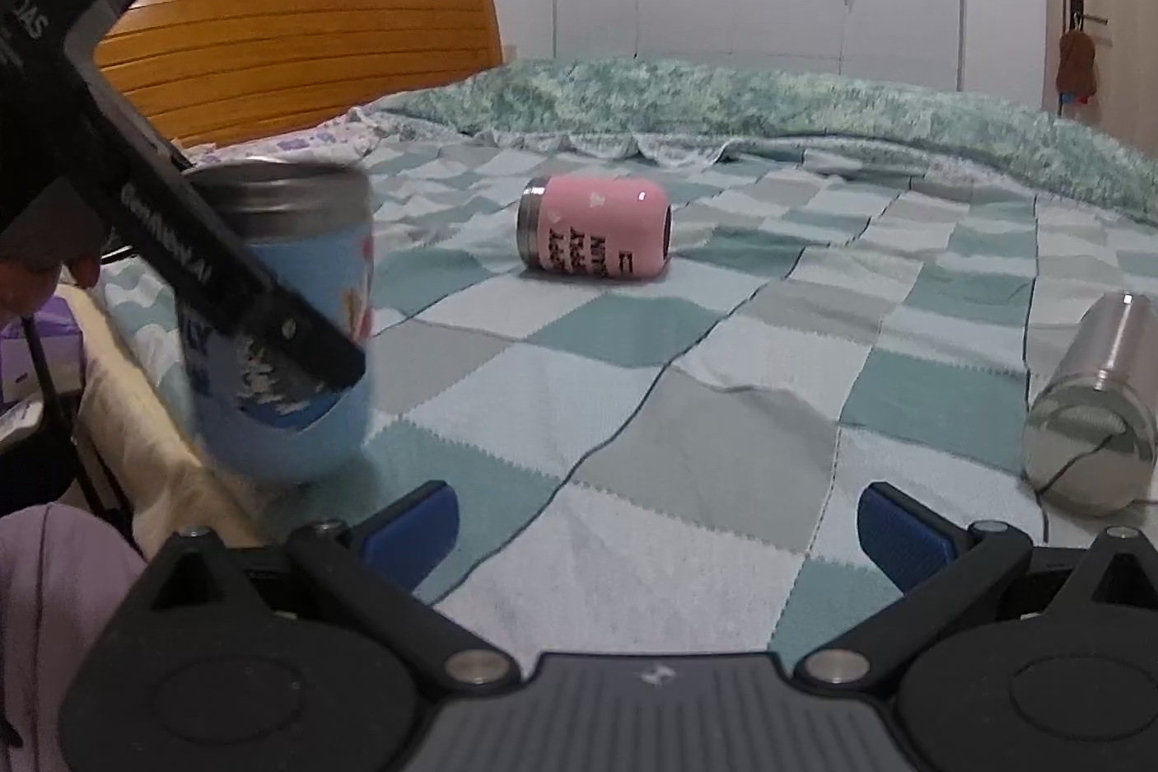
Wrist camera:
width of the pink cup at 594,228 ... 8.3 centimetres.
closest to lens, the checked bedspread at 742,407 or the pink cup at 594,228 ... The checked bedspread.
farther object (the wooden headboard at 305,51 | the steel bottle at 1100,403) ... The wooden headboard.
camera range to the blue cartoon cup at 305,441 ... 18.4 centimetres.
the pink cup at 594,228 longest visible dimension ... 12.4 centimetres.
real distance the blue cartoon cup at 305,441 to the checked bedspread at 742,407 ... 19.6 centimetres.
